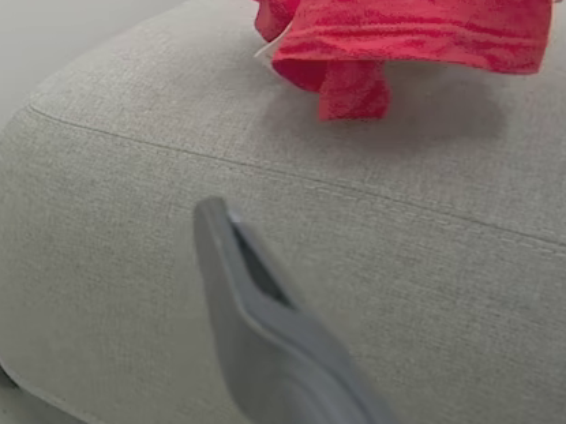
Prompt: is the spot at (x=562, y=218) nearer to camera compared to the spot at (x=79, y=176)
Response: Yes.

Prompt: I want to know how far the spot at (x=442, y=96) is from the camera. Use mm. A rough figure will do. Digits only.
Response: 393

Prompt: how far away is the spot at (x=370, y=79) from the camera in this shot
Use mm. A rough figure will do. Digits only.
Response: 347

